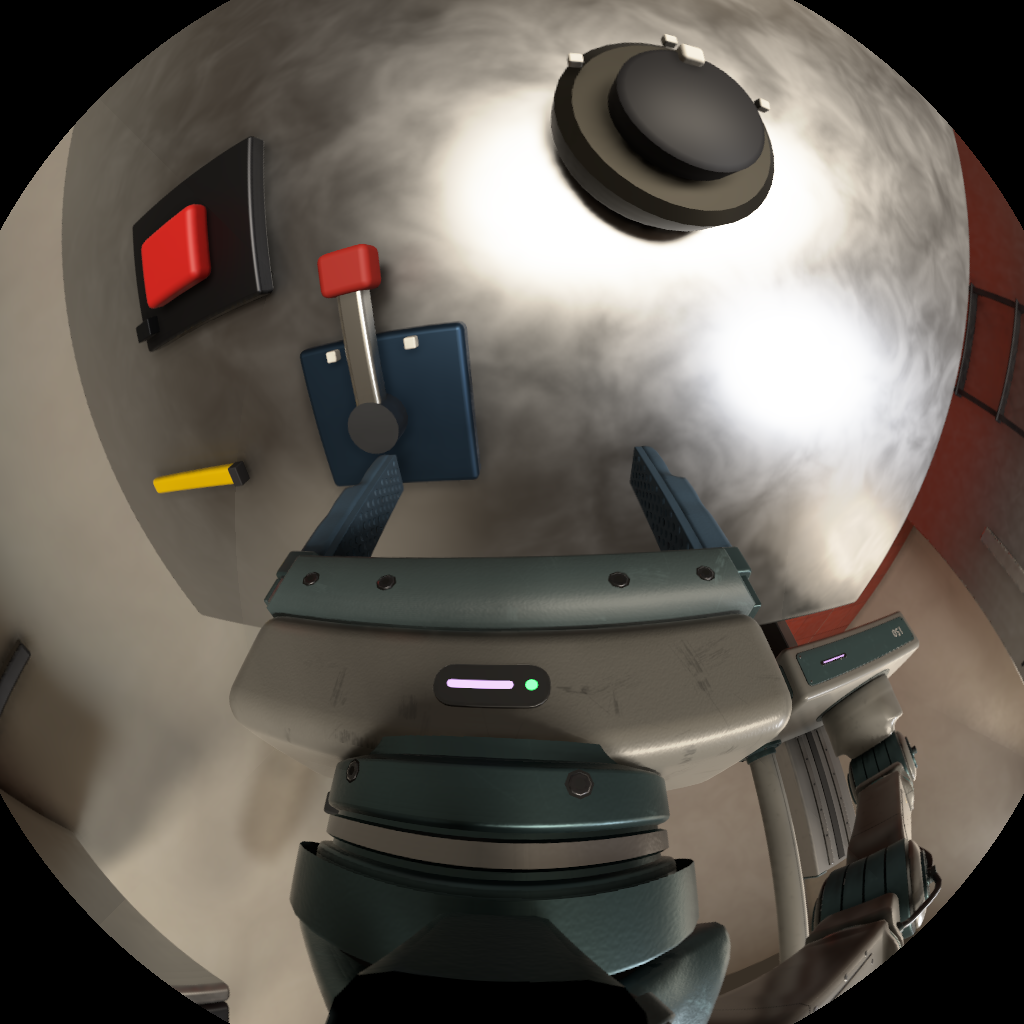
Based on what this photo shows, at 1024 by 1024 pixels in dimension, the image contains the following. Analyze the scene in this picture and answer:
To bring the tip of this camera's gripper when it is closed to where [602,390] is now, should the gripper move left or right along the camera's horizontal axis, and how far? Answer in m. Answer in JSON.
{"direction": "right", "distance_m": 0.049}

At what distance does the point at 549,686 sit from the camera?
0.167 feet

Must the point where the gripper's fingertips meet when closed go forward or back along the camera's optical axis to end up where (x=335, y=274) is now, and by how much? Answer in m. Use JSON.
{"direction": "back", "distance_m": 0.048}

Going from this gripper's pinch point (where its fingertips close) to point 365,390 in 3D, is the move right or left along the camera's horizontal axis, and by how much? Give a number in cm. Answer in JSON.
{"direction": "left", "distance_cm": 7.1}

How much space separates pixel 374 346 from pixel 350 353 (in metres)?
0.012

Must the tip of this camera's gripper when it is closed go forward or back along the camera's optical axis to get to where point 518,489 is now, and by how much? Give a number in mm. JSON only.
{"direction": "forward", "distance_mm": 59}

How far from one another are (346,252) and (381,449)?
0.099 m

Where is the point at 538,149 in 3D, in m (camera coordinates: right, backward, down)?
(0.013, -0.106, -0.177)

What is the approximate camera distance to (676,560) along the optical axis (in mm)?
74

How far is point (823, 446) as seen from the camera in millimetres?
189

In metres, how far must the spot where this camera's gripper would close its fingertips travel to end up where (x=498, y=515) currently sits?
0.076

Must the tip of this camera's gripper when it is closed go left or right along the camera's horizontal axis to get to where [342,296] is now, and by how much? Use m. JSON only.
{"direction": "left", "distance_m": 0.077}

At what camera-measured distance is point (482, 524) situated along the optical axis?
9.39 inches

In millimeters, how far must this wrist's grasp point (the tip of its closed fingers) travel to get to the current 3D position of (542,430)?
47

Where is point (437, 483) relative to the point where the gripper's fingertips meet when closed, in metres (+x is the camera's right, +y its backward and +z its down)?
(-0.049, -0.058, 0.003)

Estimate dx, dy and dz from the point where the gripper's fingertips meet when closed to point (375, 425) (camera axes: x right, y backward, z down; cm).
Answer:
(-6.9, 0.1, -2.2)

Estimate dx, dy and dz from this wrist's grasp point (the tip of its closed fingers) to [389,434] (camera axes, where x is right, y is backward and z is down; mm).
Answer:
(-62, -2, -17)

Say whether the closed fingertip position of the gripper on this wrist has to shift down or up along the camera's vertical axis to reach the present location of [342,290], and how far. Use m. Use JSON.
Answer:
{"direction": "up", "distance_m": 0.075}

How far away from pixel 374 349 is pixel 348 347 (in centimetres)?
1.3

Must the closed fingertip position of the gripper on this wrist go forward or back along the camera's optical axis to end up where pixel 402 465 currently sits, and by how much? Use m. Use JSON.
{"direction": "forward", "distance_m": 0.034}
